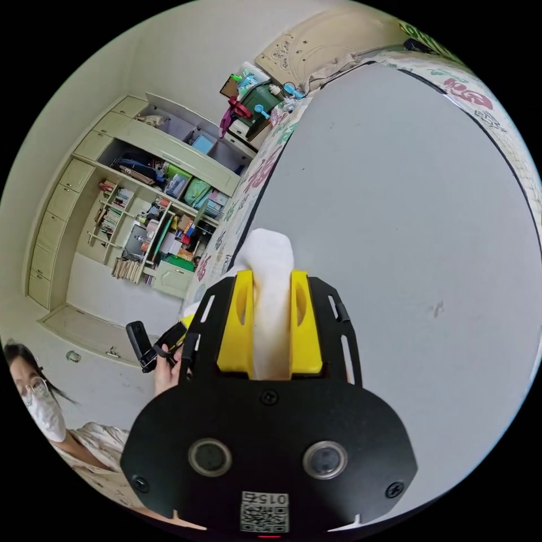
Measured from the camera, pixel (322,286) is 10 cm away.
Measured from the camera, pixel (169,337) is 23 cm away.
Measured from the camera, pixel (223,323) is 8 cm away.
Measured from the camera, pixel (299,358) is 6 cm away.
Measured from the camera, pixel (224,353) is 6 cm away.
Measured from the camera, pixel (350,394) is 4 cm away.
